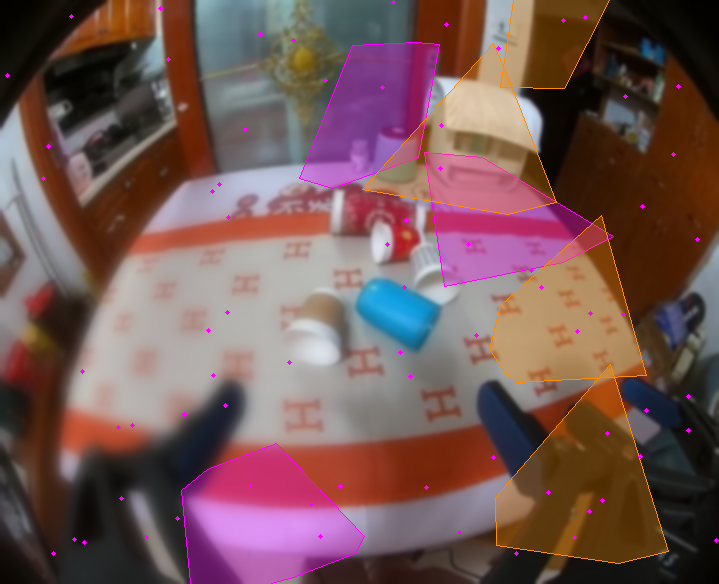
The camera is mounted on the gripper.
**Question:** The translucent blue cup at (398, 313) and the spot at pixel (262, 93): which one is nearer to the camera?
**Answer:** translucent blue cup at (398, 313)

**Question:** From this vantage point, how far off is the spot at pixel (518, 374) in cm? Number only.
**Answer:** 35.8

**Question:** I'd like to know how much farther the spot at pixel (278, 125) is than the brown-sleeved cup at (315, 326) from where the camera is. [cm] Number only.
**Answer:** 36.8

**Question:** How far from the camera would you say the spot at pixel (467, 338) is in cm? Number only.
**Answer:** 39.8

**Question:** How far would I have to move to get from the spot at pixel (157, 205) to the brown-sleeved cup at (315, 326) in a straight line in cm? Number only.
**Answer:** 192.6

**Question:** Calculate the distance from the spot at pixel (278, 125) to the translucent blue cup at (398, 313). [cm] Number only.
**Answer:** 71.8

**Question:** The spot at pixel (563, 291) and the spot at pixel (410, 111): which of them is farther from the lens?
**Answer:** spot at pixel (410, 111)

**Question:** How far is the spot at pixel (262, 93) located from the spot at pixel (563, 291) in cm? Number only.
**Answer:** 93.4

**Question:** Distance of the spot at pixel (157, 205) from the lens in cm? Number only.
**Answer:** 147.8

